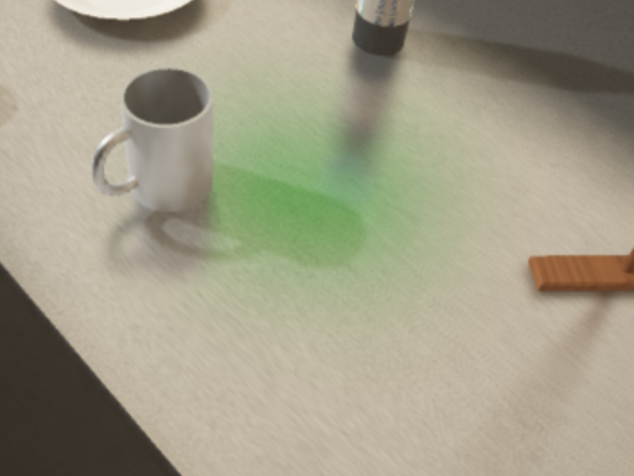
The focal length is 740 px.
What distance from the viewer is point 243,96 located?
0.740m

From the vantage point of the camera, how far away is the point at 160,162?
592mm

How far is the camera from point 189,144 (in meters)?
0.585

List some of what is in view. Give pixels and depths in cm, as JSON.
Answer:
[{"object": "mug", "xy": [162, 151], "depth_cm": 58.2}]

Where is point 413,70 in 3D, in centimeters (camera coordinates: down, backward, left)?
(-18.2, -79.1, -10.5)

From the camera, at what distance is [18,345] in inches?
51.41

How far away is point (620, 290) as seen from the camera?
636 mm

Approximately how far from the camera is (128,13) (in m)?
0.793

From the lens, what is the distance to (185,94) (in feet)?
2.045

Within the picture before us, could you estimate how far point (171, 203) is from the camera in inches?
24.92

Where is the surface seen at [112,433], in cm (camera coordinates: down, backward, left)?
(30.4, -123.3, 32.5)
